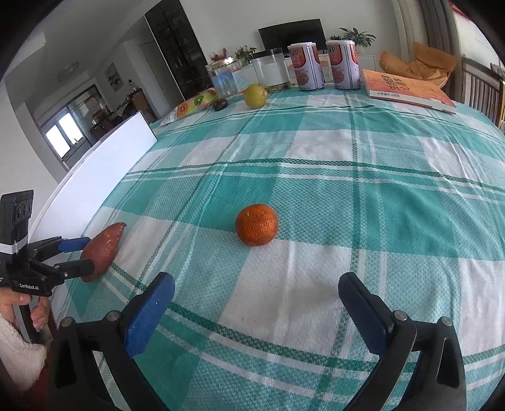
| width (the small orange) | 31 mm |
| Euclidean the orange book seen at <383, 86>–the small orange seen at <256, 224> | 381 mm |
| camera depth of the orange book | 254 mm |
